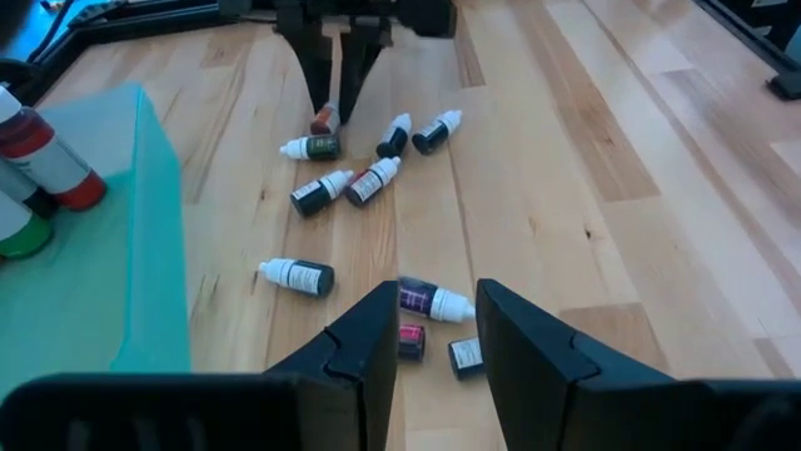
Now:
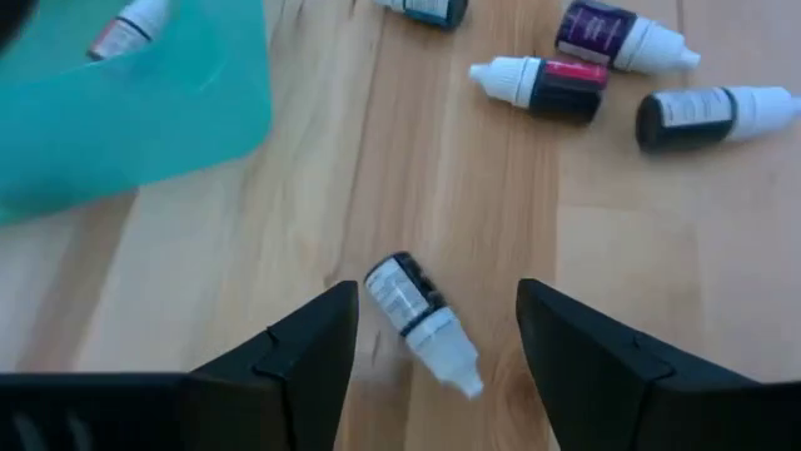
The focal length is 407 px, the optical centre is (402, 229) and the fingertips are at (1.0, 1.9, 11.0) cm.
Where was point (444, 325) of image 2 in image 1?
out of view
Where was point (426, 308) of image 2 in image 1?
out of view
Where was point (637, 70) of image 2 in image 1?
[445, 321]
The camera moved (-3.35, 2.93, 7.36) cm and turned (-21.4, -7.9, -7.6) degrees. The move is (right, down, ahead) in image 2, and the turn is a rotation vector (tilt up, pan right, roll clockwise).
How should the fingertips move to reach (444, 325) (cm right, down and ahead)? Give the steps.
Match in image 1: out of view, so can't triangulate
Depth ~ 12.2 cm
Right of the camera = (x - centre x) * depth / focal length = (444 - 402) * 12.2 / 407 = 1.3 cm
Down from the camera = (y - centre y) * depth / focal length = (325 - 229) * 12.2 / 407 = 2.9 cm
Offset = (right, down, depth) - fingertips = (1.3, 2.9, 12.2) - (1.0, 1.9, 11.0) = (0.3, 1.0, 1.2) cm
If I closed now, would that point be between the fingertips? maybe
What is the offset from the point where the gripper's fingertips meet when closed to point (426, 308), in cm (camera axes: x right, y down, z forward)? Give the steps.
Match in image 1: out of view, so can't triangulate
Depth ~ 12.2 cm
Right of the camera = (x - centre x) * depth / focal length = (426 - 402) * 12.2 / 407 = 0.7 cm
Down from the camera = (y - centre y) * depth / focal length = (308 - 229) * 12.2 / 407 = 2.4 cm
Offset = (right, down, depth) - fingertips = (0.7, 2.4, 12.2) - (1.0, 1.9, 11.0) = (-0.3, 0.5, 1.2) cm
If I closed now, would that point be between the fingertips? maybe
